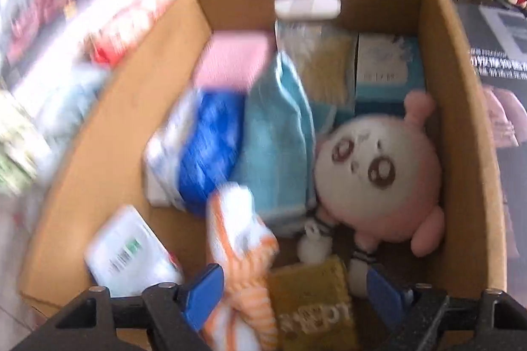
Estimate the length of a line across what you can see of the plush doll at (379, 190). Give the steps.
Physical span ≈ 9.4 cm
Edges: (314, 177), (437, 203)
Apparent span = √((437 − 314)² + (203 − 177)²) = 126 px
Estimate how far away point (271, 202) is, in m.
0.255
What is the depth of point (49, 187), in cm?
23.3
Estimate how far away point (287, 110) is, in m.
0.266
